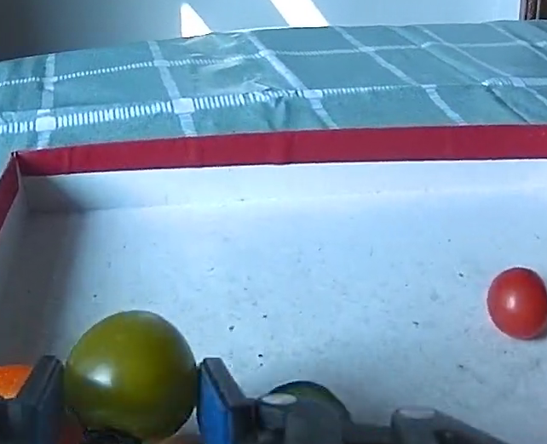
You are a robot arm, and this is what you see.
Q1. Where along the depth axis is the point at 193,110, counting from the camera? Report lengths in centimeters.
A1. About 40.8 centimeters.

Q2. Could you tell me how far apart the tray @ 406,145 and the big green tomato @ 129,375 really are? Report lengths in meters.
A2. They're about 0.219 meters apart.

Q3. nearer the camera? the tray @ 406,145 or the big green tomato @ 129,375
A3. It looks like the big green tomato is nearer.

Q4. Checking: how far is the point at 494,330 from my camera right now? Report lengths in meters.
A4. I'd say 0.243 meters.

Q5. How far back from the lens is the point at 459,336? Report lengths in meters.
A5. Looks like 0.239 meters.

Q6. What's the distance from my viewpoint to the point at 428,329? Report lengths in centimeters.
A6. 24.2 centimeters, roughly.

